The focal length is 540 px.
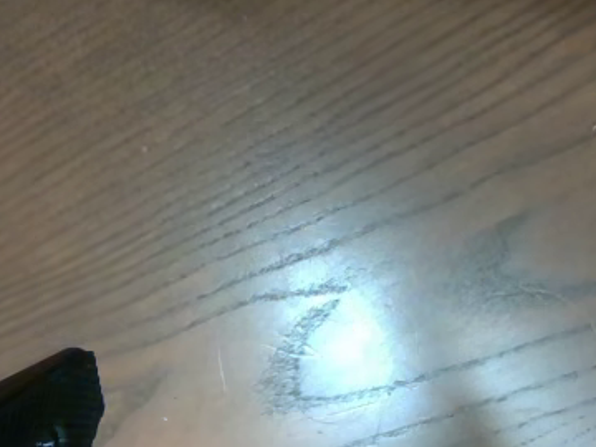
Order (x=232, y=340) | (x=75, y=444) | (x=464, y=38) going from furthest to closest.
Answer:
(x=232, y=340) > (x=464, y=38) > (x=75, y=444)

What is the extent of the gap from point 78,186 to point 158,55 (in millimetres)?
58

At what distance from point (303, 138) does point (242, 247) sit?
0.159ft

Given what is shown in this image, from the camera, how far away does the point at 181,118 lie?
191 millimetres

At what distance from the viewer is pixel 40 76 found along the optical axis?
192 millimetres

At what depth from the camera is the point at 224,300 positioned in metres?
0.216

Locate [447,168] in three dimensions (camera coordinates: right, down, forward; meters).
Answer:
(0.053, -0.020, 0.186)

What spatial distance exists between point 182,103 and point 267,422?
0.137 meters

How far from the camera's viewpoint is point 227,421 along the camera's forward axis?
0.237 meters

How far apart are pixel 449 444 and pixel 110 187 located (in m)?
0.174

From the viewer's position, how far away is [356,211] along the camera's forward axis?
0.644 feet

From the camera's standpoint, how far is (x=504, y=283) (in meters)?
0.200

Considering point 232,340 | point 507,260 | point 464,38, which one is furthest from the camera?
point 232,340

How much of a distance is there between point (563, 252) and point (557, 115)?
0.171 feet

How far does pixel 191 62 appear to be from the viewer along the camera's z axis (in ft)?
0.604

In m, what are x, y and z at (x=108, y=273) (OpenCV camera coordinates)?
(-0.073, 0.019, 0.217)

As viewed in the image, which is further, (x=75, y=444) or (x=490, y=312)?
(x=490, y=312)

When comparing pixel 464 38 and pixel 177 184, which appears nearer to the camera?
pixel 464 38

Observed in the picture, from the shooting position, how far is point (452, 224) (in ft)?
0.636

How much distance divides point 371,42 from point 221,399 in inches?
6.18

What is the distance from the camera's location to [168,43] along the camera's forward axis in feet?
0.600

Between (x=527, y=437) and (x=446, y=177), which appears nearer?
(x=446, y=177)

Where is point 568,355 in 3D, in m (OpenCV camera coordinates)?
(0.108, 0.053, 0.207)
